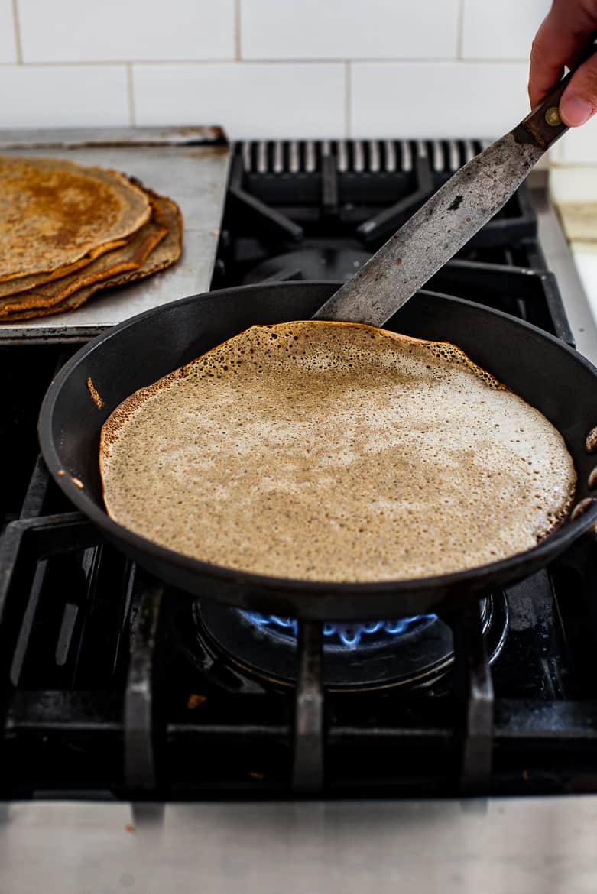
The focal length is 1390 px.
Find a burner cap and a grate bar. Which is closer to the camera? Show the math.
Burner cap: at (343, 663), depth ≈ 68.1 cm
Grate bar: at (308, 710), depth ≈ 60.2 cm
Compare the depths: 60.2 < 68.1
Closer: grate bar
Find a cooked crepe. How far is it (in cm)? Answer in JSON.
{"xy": [336, 457], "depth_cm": 71.3}
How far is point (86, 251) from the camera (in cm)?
87.2
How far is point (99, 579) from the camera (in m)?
0.74
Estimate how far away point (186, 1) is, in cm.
106.2
